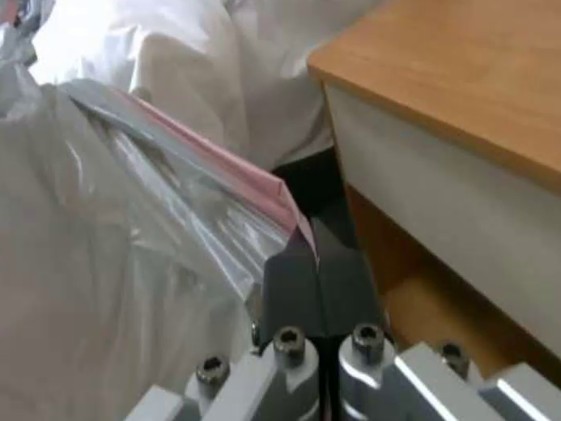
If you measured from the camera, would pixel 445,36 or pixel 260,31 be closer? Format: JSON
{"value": "pixel 445,36"}
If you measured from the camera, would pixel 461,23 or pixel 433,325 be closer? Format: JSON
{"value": "pixel 461,23"}
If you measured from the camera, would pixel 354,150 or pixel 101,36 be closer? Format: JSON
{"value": "pixel 101,36"}
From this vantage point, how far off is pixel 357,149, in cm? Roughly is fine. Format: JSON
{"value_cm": 52}
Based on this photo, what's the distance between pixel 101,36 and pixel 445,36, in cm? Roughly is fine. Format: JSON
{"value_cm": 36}
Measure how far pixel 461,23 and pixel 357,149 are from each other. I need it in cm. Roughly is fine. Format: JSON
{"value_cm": 17}
